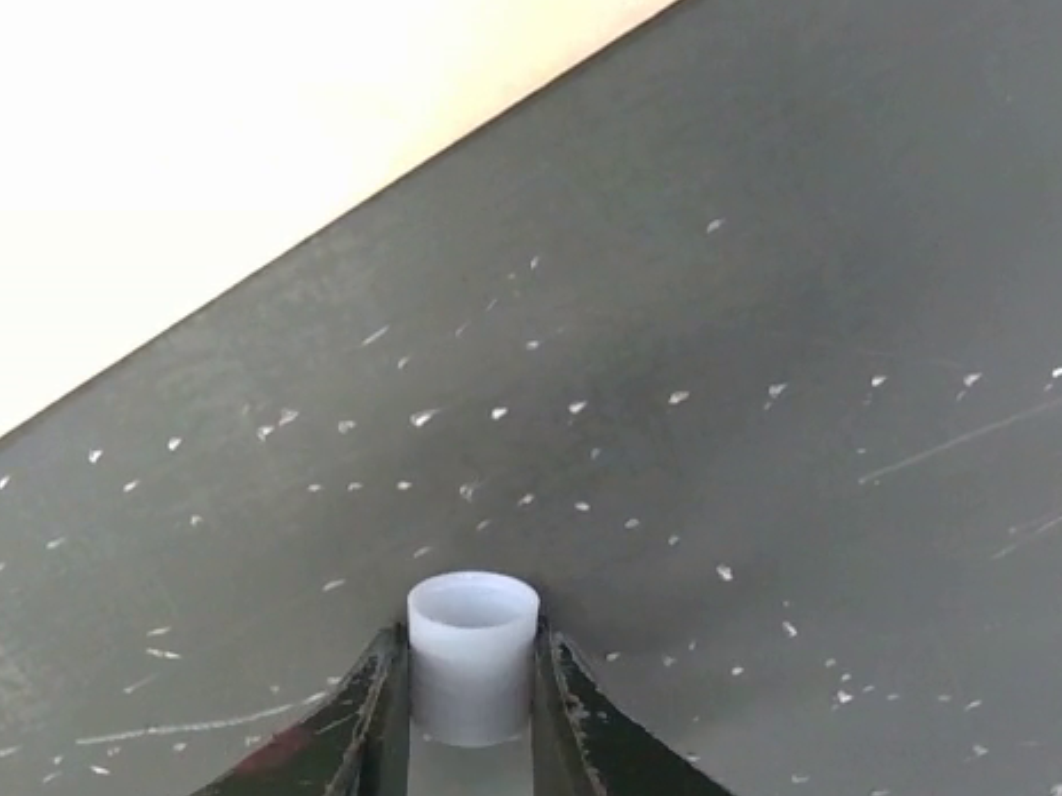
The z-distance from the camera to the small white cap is 130 mm.
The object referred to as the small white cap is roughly 27 mm long.
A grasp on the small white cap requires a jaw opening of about 17 mm.
